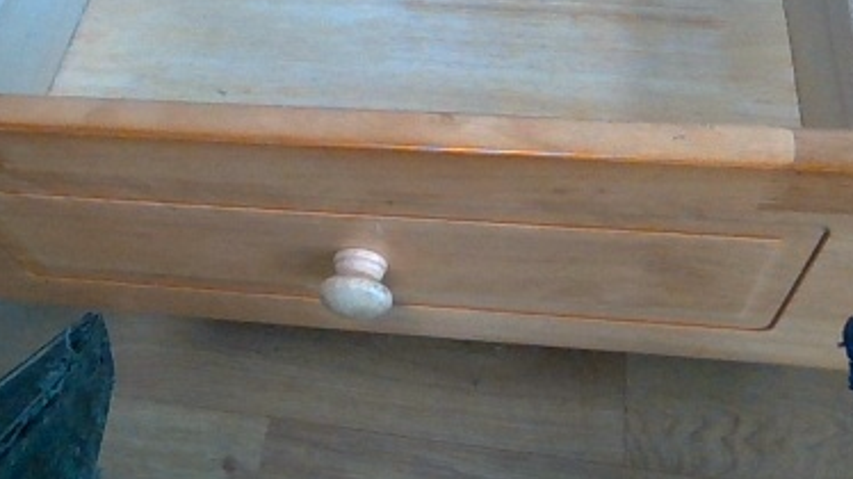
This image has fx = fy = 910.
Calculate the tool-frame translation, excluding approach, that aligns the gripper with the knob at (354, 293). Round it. left: 2 cm; down: 13 cm
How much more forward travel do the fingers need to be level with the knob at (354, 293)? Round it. about 16 cm
